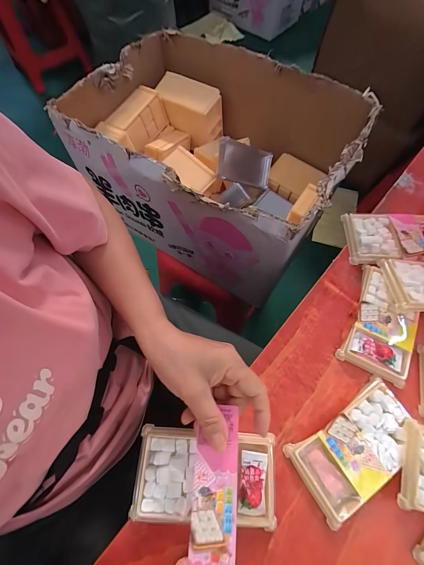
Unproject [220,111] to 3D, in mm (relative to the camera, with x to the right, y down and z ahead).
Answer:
(20, -412, 643)

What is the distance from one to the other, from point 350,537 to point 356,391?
5.26 inches

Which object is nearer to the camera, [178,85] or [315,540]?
[315,540]

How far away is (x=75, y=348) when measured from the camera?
0.220 meters

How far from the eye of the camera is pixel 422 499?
25.0 cm

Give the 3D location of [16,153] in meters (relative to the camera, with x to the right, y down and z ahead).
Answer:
(-0.144, -0.095, 0.196)

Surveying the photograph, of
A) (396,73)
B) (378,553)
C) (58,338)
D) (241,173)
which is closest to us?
(58,338)

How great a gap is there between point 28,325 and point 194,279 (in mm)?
514

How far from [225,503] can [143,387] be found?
0.160 metres

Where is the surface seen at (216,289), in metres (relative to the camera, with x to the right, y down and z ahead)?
(0.011, 0.017, 0.676)

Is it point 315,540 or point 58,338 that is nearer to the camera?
point 58,338

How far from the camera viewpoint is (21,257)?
0.188 meters

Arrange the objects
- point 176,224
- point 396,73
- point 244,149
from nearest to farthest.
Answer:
point 176,224 < point 244,149 < point 396,73

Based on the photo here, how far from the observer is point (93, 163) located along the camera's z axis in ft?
1.707

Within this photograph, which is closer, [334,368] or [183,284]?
[334,368]

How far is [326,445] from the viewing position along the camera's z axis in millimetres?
273

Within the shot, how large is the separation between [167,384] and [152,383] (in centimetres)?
12.7

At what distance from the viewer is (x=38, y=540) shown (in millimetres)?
287

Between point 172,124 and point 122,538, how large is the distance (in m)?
0.765

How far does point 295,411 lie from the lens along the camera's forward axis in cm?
29.8

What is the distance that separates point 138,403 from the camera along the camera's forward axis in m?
0.334

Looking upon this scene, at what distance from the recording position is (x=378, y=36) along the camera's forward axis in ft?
3.008

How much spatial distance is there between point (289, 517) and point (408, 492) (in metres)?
0.115
